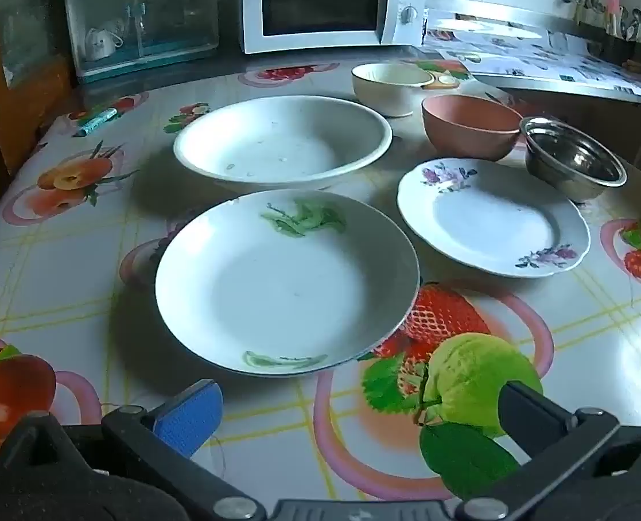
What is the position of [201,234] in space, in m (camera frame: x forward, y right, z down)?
(0.329, -0.095, -0.021)

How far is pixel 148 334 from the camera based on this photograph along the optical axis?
28.6cm

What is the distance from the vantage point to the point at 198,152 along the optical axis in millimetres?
447

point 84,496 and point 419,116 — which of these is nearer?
point 84,496

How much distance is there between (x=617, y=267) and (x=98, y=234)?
19.61 inches

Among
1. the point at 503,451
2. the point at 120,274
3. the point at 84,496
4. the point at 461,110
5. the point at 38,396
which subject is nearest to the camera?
the point at 84,496

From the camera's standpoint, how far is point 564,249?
1.066ft

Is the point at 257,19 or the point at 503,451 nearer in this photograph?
the point at 503,451

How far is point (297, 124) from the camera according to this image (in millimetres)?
519

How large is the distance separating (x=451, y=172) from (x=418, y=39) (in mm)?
698

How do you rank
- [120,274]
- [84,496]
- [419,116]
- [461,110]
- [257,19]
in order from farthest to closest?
[257,19]
[419,116]
[461,110]
[120,274]
[84,496]

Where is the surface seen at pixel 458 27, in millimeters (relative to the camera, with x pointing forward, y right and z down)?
(1127, 410, -730)

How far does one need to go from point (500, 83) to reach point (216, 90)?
588 mm

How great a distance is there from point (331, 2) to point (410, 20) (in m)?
0.195

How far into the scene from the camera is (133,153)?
505 millimetres

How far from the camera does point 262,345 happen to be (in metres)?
0.274

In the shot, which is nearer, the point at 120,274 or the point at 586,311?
the point at 586,311

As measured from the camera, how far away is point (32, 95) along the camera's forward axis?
2.186ft

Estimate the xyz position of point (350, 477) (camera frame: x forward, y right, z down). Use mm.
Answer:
(210, 15, 118)

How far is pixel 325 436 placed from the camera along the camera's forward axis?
0.753ft

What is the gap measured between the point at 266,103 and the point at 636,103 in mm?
1164

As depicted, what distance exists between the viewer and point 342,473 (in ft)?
0.698

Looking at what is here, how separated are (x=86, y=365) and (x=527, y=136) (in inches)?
17.92
